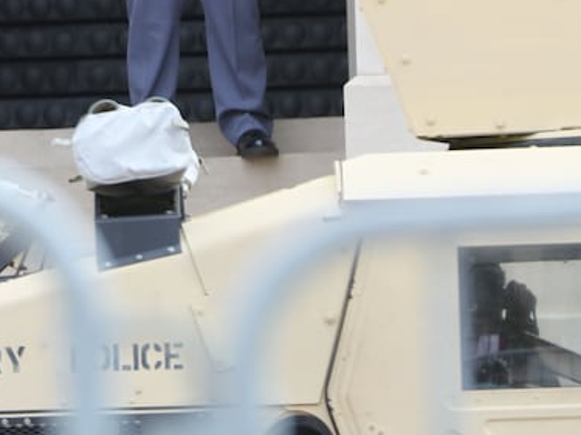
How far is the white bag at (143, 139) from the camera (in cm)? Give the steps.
Endpoints: (70, 149), (194, 149)
Real span: about 34.5 cm
Apparent span = 194 - 70 = 124 px
Focal length: about 5620 px
Depth = focal length * real span / apparent span = 5620 * 34.5 / 124 = 1563.6 cm
